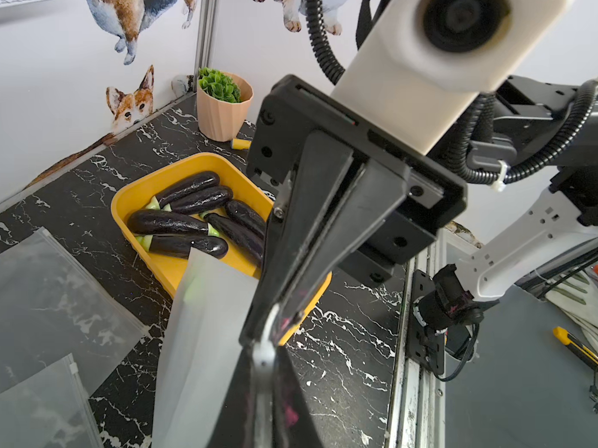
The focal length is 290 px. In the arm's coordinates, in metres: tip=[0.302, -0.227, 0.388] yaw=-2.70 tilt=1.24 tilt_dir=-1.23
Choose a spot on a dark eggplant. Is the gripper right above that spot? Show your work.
Dark eggplant: pixel (241, 236)
Going straight down, the gripper lands at: (265, 361)
Error right in the image ≈ 0.048 m (measured parallel to the ground, though from here the point appears left of the landing spot)
Error up in the image ≈ 0.291 m
Image right, in the arm's axes = (cos(yaw), sin(yaw)) = (cos(-2.70), sin(-2.70)) = (-0.904, -0.427)
Image up, in the arm's axes = (-sin(yaw), cos(yaw)) = (0.427, -0.904)
Move = error right × image right + error up × image up = 0.048 × (-0.904, -0.427) + 0.291 × (0.427, -0.904) = (0.081, -0.284) m
New position = tip + move = (0.302, -0.227) + (0.081, -0.284) = (0.383, -0.511) m
Distance to move = √(0.081² + (-0.284)²) = 0.295 m
Lined up (within 0.02 m)? 0.295 ≥ 0.02, so no
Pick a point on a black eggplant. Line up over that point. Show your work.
Black eggplant: pixel (170, 245)
Going straight down, the gripper lands at: (265, 361)
Error right in the image ≈ -0.073 m
Error up in the image ≈ 0.256 m
Image right, in the arm's axes = (cos(yaw), sin(yaw)) = (cos(-2.70), sin(-2.70)) = (-0.904, -0.427)
Image up, in the arm's axes = (-sin(yaw), cos(yaw)) = (0.427, -0.904)
Move = error right × image right + error up × image up = -0.073 × (-0.904, -0.427) + 0.256 × (0.427, -0.904) = (0.175, -0.200) m
New position = tip + move = (0.302, -0.227) + (0.175, -0.200) = (0.477, -0.427) m
Distance to move = √(0.175² + (-0.200)²) = 0.266 m
Lined up before the move (within 0.02 m)? 0.266 ≥ 0.02, so no
